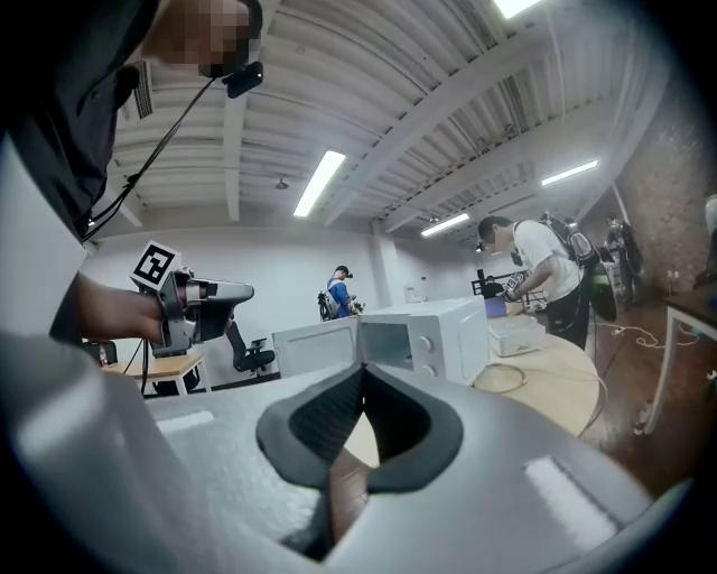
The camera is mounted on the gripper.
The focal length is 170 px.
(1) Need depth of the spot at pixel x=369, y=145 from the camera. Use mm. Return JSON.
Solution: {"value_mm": 1827}
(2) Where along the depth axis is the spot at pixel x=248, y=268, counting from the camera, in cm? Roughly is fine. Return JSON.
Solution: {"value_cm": 253}
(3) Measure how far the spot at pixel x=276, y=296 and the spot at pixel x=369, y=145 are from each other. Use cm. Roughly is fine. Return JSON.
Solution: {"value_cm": 271}
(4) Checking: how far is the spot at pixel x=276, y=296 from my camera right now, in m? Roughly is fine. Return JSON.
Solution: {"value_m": 2.73}
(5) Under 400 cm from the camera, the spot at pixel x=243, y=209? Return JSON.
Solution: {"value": true}
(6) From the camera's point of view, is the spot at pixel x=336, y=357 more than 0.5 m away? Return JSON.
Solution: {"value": true}
